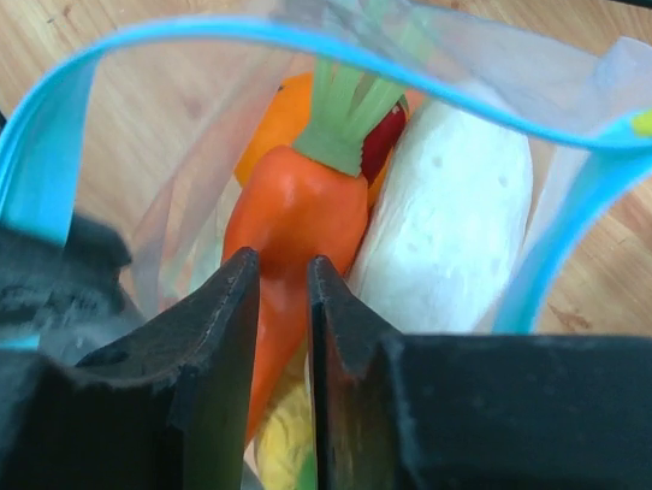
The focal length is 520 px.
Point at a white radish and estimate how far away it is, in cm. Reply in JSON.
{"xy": [432, 267], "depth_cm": 15.6}
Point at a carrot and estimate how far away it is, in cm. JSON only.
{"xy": [297, 219], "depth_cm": 15.7}
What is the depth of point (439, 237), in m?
0.16
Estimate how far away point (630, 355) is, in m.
0.03
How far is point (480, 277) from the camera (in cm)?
15.5
